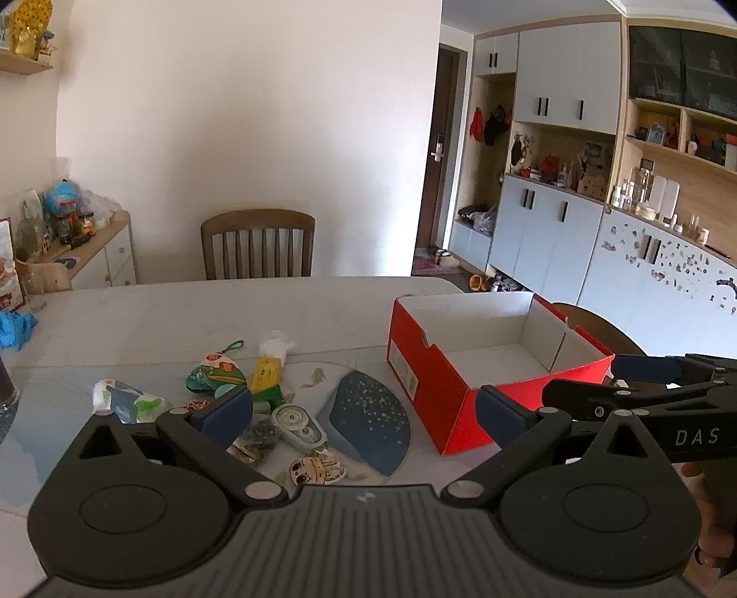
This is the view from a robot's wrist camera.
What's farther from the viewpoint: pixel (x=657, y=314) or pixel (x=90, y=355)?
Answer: Pixel (x=657, y=314).
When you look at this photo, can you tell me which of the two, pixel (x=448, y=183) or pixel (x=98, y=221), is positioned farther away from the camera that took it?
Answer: Pixel (x=448, y=183).
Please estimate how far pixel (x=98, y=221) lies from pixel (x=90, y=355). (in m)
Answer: 0.86 m.
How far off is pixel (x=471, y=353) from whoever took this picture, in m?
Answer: 0.58 m.
